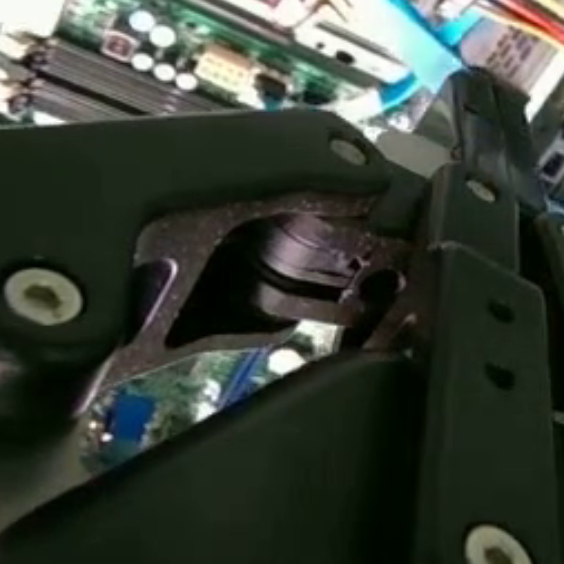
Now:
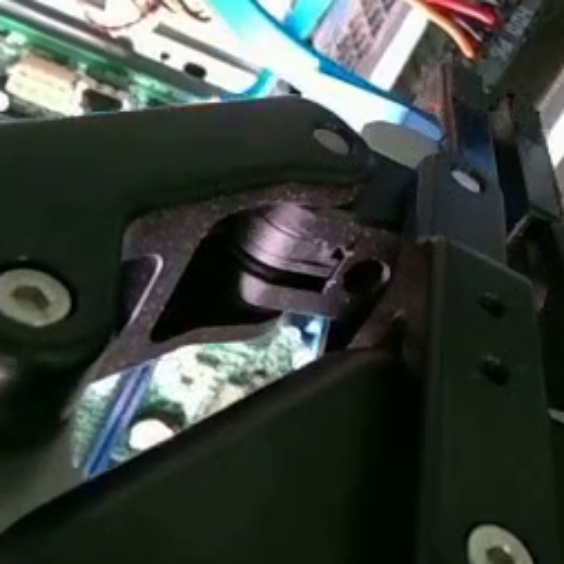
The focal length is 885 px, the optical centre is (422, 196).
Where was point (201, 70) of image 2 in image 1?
[350, 57]
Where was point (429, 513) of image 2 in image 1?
on the gripper
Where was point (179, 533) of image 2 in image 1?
on the gripper
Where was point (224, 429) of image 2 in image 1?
on the gripper
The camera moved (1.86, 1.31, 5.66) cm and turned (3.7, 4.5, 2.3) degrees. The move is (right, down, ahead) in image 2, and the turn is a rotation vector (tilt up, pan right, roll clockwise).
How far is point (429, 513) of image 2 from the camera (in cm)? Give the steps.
Same point in image 1: it moves with the camera, so can't triangulate
Estimated depth: about 6.5 cm
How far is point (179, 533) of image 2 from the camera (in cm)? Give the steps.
Same point in image 1: it moves with the camera, so can't triangulate
Estimated depth: about 6.4 cm
